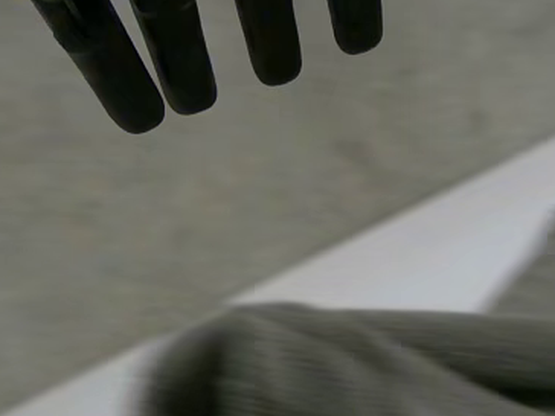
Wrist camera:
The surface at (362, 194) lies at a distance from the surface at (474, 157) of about 17.3cm.
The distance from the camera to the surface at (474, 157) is 80.8cm.
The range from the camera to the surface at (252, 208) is 74.8cm.
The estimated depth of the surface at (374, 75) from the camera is 76.1cm.
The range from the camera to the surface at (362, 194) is 77.8cm.
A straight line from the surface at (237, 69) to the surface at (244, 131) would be 7.3cm long.
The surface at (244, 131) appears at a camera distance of 73.5cm.
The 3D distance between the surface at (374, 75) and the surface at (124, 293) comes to 40.7cm.
